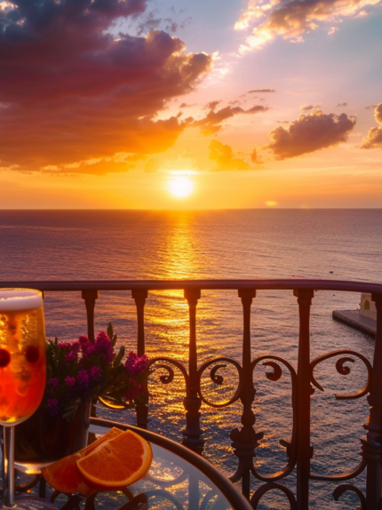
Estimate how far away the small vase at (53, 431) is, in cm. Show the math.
Edge pixels: (14, 456), (90, 412)
Real size ≈ 26.0 cm
Size in the image = √((90 − 14)² + (456 − 412)²) = 88 px
Focal length ≈ 460 px
Distance = focal length × real size ÷ size in the image = 460 × 26.0 ÷ 88 = 135.9 cm
